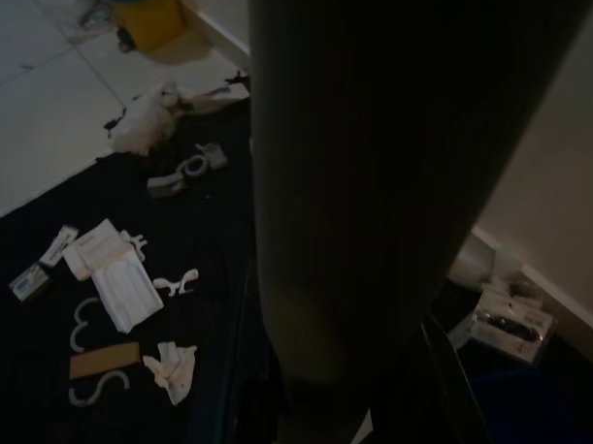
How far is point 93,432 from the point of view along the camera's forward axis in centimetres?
39.3

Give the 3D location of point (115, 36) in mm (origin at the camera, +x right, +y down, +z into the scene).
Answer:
(-341, -350, 726)

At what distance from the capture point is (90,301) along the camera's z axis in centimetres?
45.8

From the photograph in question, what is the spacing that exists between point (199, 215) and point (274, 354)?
45.8 centimetres

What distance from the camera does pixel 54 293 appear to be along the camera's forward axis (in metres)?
0.470

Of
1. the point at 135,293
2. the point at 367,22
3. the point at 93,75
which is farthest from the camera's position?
the point at 93,75

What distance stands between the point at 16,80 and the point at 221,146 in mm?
425

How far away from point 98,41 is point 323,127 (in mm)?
843

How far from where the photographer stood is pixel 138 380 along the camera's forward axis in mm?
412

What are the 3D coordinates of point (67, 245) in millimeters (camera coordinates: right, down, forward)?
(-294, 31, 498)

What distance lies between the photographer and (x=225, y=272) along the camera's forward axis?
456mm

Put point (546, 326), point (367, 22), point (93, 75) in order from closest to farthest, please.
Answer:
point (367, 22), point (546, 326), point (93, 75)

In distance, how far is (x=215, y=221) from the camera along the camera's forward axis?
1.632ft

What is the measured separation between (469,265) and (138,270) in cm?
38.3

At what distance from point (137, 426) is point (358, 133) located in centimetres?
44.6

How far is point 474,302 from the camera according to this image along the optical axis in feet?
1.409

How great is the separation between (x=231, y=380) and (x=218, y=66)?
684 mm

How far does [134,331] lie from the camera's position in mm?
436

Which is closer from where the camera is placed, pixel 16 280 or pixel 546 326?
pixel 546 326

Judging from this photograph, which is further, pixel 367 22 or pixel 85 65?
pixel 85 65

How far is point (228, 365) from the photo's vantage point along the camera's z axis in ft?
0.204

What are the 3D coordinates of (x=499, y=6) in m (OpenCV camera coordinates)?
(0.017, -0.018, 0.032)
